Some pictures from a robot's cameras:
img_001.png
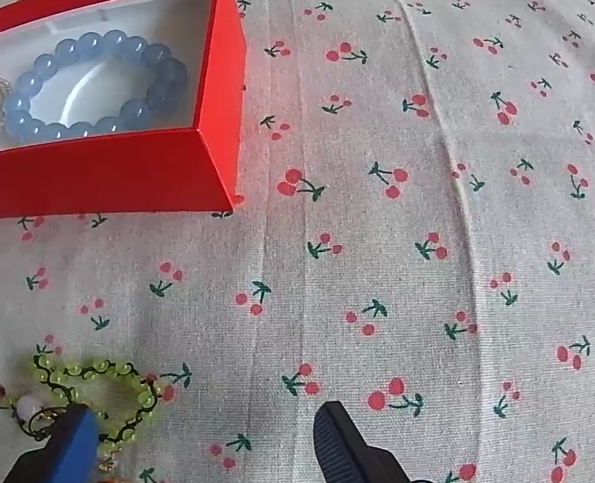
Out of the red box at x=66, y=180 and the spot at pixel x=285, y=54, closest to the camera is the red box at x=66, y=180.
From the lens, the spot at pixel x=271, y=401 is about 0.134 m away.
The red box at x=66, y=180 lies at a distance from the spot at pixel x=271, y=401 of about 0.107 m.
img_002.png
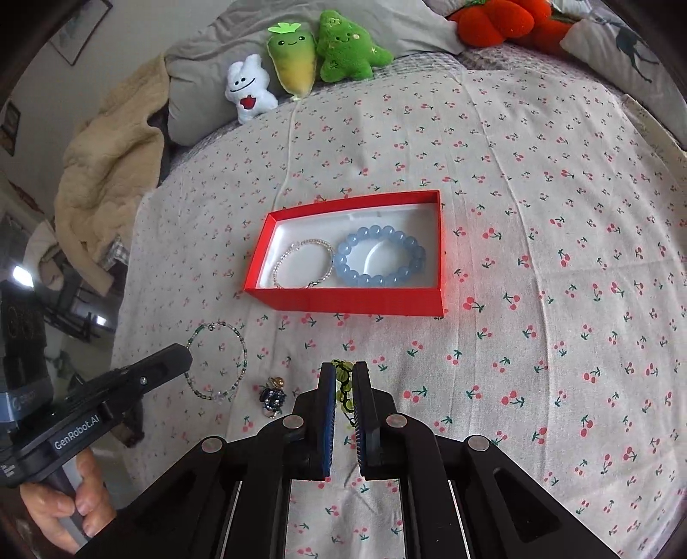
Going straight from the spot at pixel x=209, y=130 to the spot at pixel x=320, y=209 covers 0.703 m.
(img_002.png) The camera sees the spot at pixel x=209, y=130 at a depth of 0.617 m.
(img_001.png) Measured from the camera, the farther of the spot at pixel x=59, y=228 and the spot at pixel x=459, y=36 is the spot at pixel x=459, y=36.
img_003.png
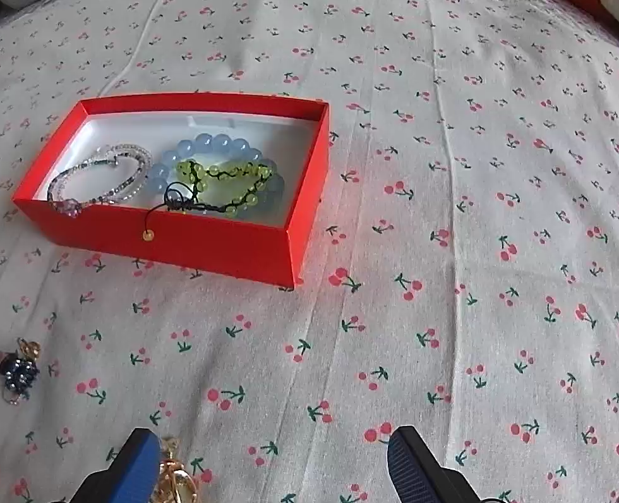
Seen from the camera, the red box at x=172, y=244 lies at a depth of 0.199 m.
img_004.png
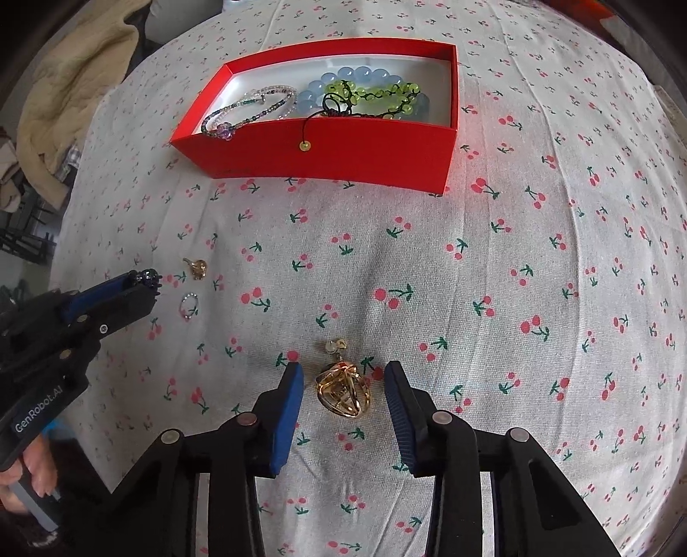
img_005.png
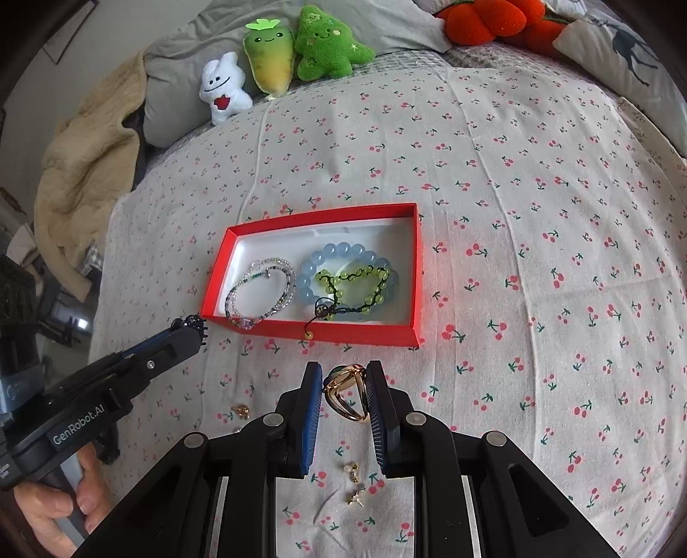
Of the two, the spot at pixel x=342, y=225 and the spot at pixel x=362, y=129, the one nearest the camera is the spot at pixel x=342, y=225.
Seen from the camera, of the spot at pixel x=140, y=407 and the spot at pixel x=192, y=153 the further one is the spot at pixel x=192, y=153.
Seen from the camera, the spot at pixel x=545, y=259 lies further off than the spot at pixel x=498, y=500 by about 0.136 m.
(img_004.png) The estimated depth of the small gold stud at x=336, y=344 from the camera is 0.135 m.
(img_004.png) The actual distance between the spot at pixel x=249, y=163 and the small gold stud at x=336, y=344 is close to 0.130 m.
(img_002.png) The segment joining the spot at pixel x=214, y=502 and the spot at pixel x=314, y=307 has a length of 0.211 m.
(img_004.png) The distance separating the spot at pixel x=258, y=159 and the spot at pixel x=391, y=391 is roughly 0.153 m.
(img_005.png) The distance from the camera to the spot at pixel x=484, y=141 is 0.243 m.
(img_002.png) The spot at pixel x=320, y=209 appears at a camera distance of 0.249 m.
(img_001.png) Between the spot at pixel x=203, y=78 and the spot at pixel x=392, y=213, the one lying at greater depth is the spot at pixel x=392, y=213.
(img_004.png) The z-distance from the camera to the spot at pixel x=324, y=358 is 0.136 m.
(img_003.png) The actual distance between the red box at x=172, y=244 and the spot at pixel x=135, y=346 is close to 0.059 m.
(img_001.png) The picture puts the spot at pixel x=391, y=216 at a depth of 0.159 m.
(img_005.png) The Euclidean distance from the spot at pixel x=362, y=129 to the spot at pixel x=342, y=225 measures 0.182 m.
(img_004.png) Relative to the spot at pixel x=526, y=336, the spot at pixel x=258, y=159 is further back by 0.031 m.
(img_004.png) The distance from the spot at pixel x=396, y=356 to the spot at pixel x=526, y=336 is 0.071 m.
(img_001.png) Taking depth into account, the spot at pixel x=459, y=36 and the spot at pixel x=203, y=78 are 0.149 m apart.
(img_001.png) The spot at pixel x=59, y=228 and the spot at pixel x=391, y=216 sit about 0.138 m from each other.
